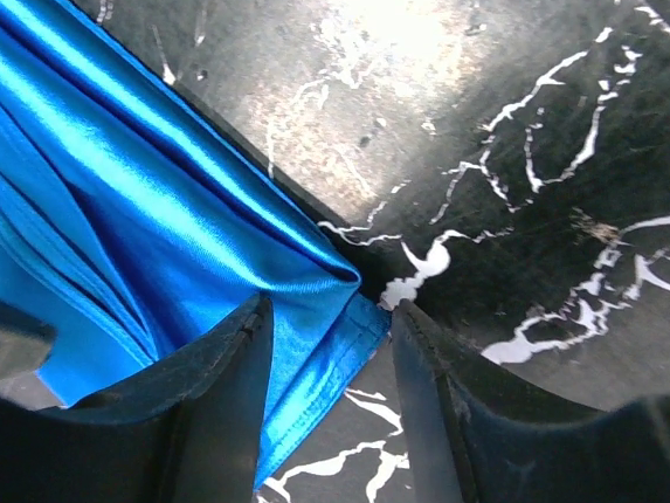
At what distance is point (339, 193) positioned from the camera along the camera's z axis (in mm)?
146

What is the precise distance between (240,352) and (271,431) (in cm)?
8.7

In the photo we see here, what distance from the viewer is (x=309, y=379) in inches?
6.39

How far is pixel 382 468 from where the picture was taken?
18.0 cm

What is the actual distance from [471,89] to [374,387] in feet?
0.323

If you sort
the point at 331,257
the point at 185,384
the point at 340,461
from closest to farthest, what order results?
the point at 185,384 < the point at 331,257 < the point at 340,461

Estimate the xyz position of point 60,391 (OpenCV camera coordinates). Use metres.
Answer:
(-0.115, 0.058, 0.211)

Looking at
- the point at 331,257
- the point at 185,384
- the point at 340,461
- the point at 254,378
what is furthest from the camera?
the point at 340,461

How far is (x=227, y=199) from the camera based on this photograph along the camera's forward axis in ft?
0.512

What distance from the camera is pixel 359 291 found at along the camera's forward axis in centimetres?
15.5

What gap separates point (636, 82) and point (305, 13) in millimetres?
80

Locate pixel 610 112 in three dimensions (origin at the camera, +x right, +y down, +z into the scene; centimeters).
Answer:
(6.0, -3.0, 10.8)

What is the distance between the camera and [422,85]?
12.4 centimetres

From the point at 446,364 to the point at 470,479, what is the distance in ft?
0.102

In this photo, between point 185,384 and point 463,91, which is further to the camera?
point 463,91

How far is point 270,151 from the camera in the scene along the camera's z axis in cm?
15.1

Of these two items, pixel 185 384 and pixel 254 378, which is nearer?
pixel 185 384

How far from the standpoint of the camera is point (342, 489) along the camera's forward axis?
0.637ft

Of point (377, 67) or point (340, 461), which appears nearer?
point (377, 67)

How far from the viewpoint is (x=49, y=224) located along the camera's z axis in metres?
0.188

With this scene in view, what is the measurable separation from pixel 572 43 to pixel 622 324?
0.224 feet

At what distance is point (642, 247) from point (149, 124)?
0.141 m

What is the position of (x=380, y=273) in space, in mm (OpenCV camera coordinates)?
(14, 6, 150)
